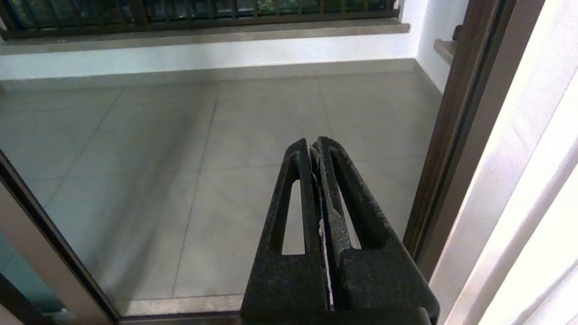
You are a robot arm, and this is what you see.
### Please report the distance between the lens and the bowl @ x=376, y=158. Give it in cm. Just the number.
not found

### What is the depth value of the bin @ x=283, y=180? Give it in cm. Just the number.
can't see any bin

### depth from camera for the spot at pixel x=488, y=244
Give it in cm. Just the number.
43.6

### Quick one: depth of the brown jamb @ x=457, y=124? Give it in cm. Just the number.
45.7

